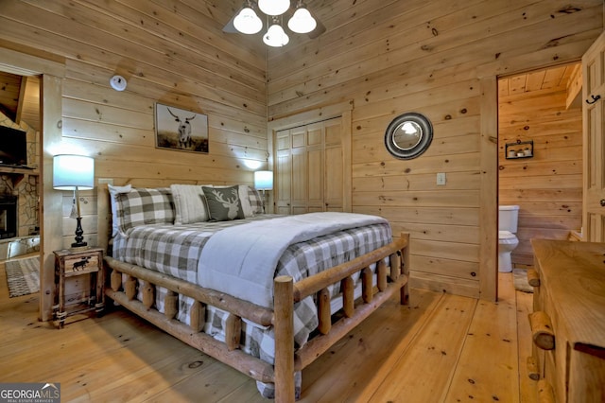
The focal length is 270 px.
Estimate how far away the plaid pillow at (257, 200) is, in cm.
323.7
